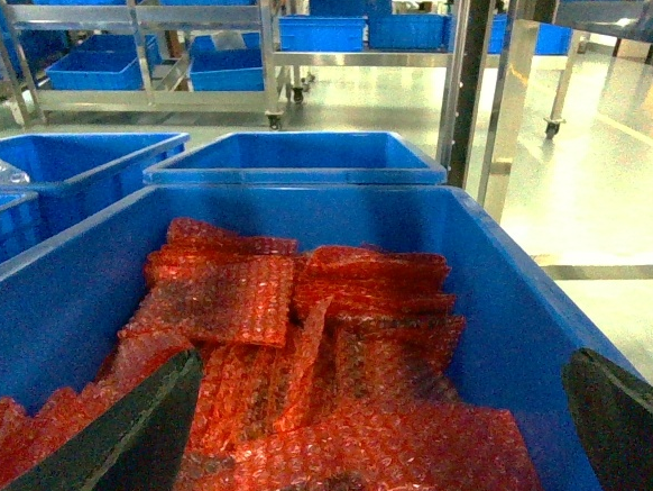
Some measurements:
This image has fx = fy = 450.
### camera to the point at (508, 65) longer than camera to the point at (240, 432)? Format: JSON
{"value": true}

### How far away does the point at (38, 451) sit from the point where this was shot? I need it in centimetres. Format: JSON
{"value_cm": 22.1}

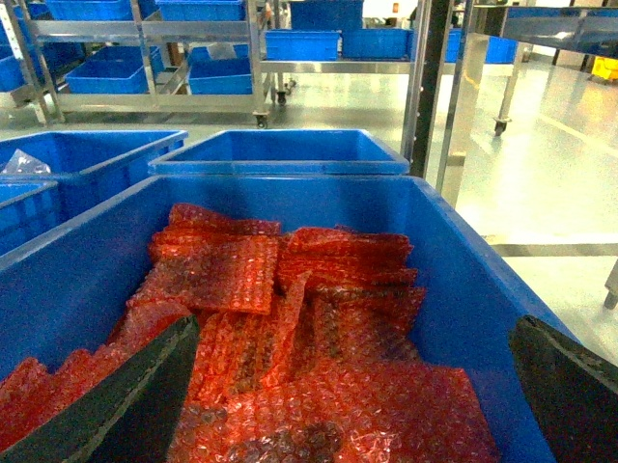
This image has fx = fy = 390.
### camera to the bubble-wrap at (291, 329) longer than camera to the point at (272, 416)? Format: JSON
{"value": true}

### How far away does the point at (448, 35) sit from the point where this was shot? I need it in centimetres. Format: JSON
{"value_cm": 68.4}

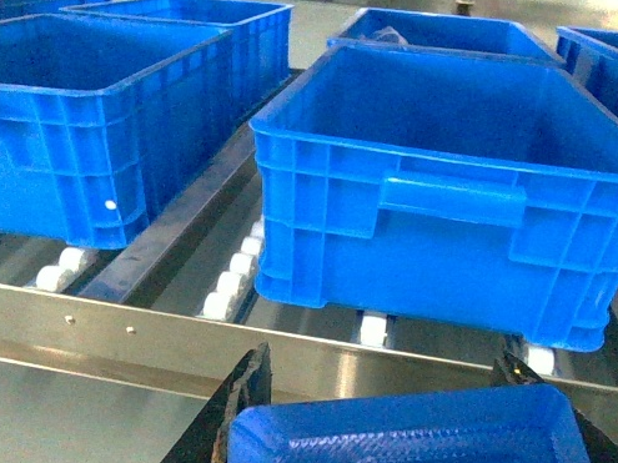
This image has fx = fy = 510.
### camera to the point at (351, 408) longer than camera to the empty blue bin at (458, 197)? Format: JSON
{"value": false}

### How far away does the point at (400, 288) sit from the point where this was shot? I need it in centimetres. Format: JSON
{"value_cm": 42.9}

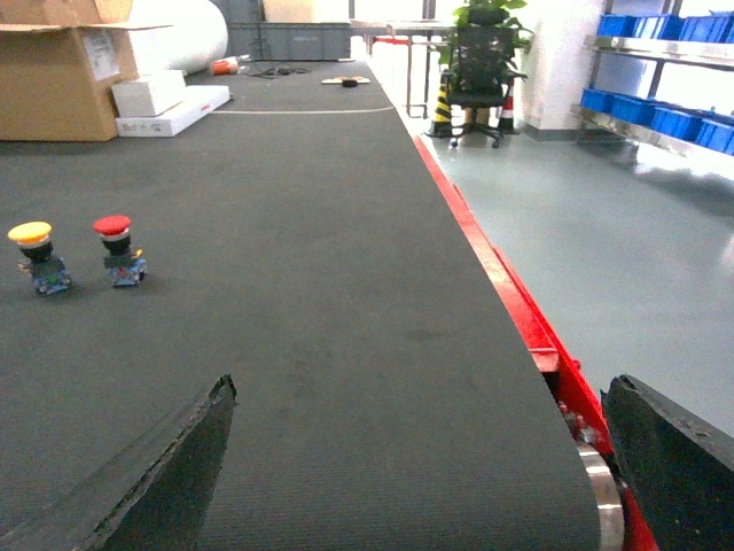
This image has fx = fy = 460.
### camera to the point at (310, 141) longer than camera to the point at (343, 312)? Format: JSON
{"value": true}

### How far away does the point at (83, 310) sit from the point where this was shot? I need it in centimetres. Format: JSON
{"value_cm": 50.6}

